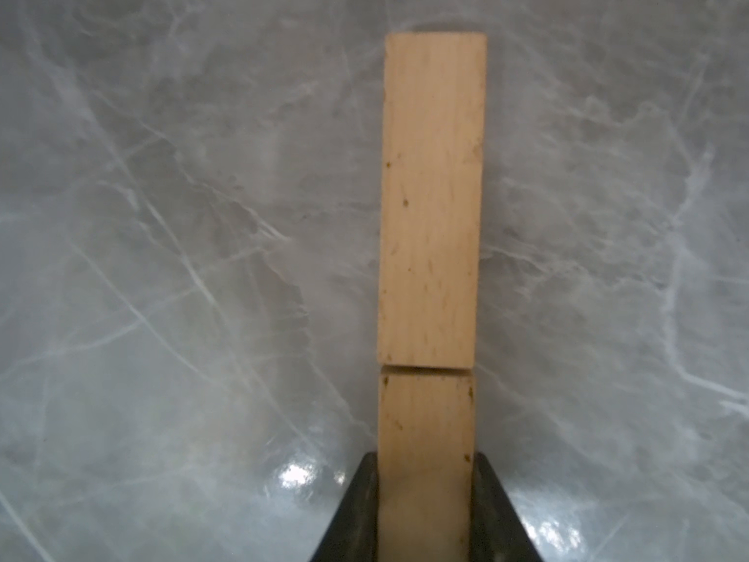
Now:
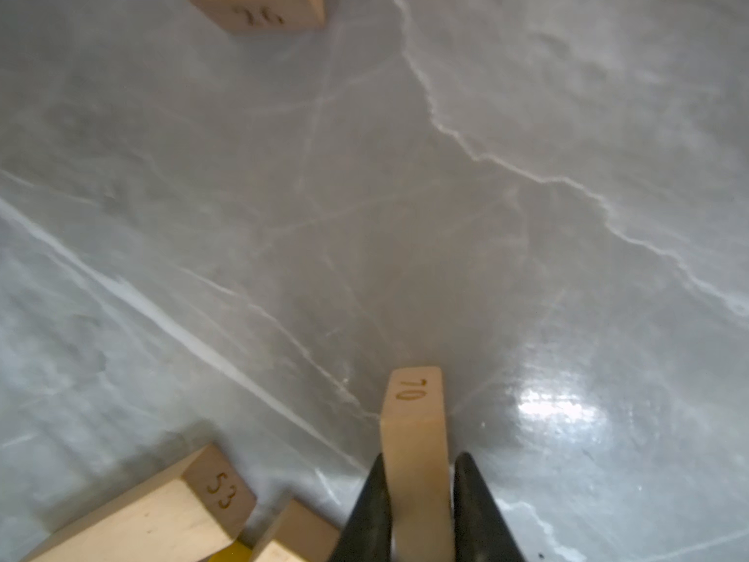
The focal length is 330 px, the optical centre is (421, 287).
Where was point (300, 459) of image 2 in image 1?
out of view
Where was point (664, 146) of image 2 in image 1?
out of view
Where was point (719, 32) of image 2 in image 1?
out of view
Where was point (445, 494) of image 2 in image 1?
moved
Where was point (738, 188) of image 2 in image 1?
out of view
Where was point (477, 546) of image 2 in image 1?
on the gripper
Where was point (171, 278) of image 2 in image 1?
out of view
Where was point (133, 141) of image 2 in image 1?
out of view
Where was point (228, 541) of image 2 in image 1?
out of view
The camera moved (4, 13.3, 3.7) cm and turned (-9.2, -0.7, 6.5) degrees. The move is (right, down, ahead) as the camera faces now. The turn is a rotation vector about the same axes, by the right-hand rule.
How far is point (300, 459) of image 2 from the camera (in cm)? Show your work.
In image 1: out of view, so can't triangulate
Depth by eye: about 10.4 cm
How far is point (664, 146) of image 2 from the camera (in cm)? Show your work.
In image 1: out of view, so can't triangulate
Depth by eye: about 8.1 cm
